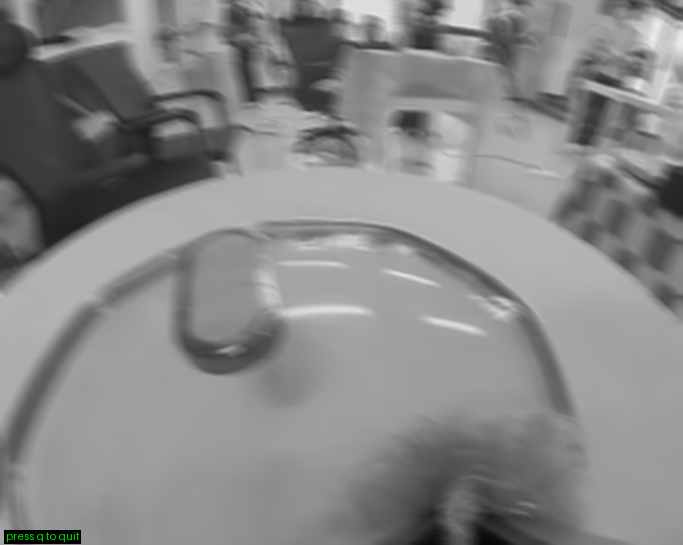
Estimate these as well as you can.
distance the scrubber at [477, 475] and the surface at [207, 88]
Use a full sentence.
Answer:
The Euclidean distance from the scrubber at [477, 475] to the surface at [207, 88] measures 397.4 cm.
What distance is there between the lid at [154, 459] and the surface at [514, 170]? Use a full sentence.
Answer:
The segment joining the lid at [154, 459] and the surface at [514, 170] has a length of 289.5 cm.
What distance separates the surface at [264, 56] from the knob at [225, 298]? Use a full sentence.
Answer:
Between the surface at [264, 56] and the knob at [225, 298], the distance is 604.0 cm.
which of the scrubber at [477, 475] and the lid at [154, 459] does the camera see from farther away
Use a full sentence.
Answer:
Of the scrubber at [477, 475] and the lid at [154, 459], the one farther from the camera is the lid.
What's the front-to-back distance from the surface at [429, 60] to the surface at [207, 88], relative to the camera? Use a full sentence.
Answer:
Relative to the camera, the surface at [207, 88] is deeper than the surface at [429, 60] by 184.1 cm.
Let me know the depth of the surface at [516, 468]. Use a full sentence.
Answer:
The camera's distance to the surface at [516, 468] comes out to 8.7 cm.
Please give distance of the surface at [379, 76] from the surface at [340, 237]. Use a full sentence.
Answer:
From the surface at [379, 76] to the surface at [340, 237] it is 148.9 cm.
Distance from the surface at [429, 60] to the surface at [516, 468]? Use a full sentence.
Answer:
Measured point to point, the surface at [516, 468] and the surface at [429, 60] are 178.7 cm apart.
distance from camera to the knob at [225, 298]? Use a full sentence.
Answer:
Along the camera's viewing axis, the knob at [225, 298] is 12.6 cm out.
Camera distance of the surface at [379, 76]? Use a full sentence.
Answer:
From the look of it, the surface at [379, 76] is 150.9 cm from the camera.
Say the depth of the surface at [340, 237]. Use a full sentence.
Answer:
Looking through the camera, the surface at [340, 237] is about 28.7 cm away.
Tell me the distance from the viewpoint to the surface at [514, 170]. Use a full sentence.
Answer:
The photo places the surface at [514, 170] at a depth of 251.2 cm.
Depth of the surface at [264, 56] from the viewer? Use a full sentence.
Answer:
The camera's distance to the surface at [264, 56] comes out to 510.8 cm.
